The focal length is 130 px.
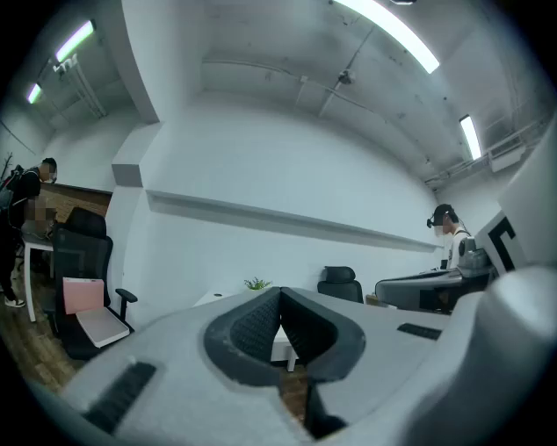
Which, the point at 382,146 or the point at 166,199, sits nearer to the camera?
the point at 166,199

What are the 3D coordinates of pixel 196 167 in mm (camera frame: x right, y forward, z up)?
(-722, 1009, 490)

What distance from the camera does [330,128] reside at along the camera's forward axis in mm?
1625

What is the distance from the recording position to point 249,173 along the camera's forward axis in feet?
3.660

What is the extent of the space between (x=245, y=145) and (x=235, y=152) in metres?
0.136

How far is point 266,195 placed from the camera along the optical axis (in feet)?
3.618

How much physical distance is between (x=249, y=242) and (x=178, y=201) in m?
0.764

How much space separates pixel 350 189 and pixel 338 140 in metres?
0.787

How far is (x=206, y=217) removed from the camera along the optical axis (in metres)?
1.088

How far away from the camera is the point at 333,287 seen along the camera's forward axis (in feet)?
3.485

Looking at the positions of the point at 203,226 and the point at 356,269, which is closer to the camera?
the point at 203,226

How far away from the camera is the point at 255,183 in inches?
43.47

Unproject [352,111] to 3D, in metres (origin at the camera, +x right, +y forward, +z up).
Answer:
(1.146, 1.529, 1.729)

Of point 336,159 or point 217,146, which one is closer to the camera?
point 217,146

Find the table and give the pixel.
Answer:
(214, 299)

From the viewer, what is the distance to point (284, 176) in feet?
3.916

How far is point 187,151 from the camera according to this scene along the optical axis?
3.344 feet

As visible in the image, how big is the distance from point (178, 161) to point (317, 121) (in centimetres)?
183.4
